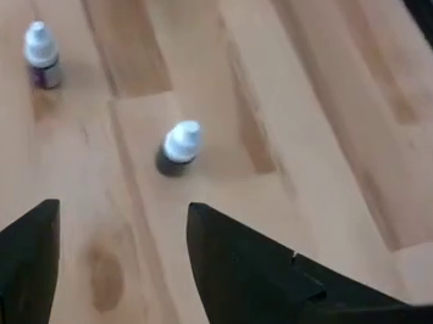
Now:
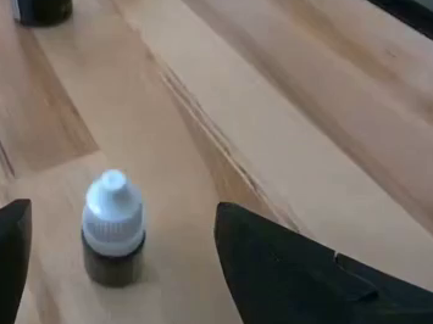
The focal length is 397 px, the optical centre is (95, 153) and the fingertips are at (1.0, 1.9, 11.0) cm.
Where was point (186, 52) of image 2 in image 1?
[248, 25]
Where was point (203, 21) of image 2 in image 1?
out of view
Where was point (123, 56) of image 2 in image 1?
[203, 20]
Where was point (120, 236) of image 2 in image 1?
[184, 153]
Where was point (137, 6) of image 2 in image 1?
out of view
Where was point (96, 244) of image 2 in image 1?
[169, 154]
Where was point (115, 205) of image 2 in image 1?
[188, 138]
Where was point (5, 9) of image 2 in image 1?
out of view
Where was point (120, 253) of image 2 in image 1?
[182, 161]
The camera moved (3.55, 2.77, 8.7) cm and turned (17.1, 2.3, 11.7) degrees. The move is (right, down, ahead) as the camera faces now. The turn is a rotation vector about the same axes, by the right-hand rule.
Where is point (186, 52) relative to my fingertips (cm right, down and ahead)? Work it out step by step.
Match in image 1: (248, 25)
Lens distortion: small
With the camera's turn undone = (248, 25) rotated by (-17.1, -2.3, -11.7) degrees = (206, 123)
Shift in y = 123 - 52 = 71 px
Pixels from centre = 123 - 153 = -30 px
Depth = (focal length × move down - pixels from centre × move ahead) / shift = (397 × 2.77 - (-30) × 8.7) / 71 = (1099.69 - (-261)) / 71 = 1360.69 / 71 = 19.2 cm
Right of the camera = (x - centre x) × depth / focal length = (186 - 95) × 19.2 / 397 = 4.4 cm
Down from the camera = (y - centre y) × depth / focal length = (52 - 153) × 19.2 / 397 = -4.9 cm
Offset = (right, down, depth) - fingertips = (4.4, -4.9, 19.2) - (1.0, 1.9, 11.0) = (3.4, -6.8, 8.2) cm
Between the fingers? no
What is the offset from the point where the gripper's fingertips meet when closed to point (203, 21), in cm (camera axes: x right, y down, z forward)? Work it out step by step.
Match in image 1: out of view, so can't triangulate
Estimated depth ≈ 21.5 cm
Right of the camera = (x - centre x) × depth / focal length = (203 - 95) × 21.5 / 397 = 5.8 cm
Down from the camera = (y - centre y) × depth / focal length = (21 - 153) × 21.5 / 397 = -7.1 cm
Offset = (right, down, depth) - fingertips = (5.8, -7.1, 21.5) - (1.0, 1.9, 11.0) = (4.8, -9.0, 10.5) cm
Between the fingers? no
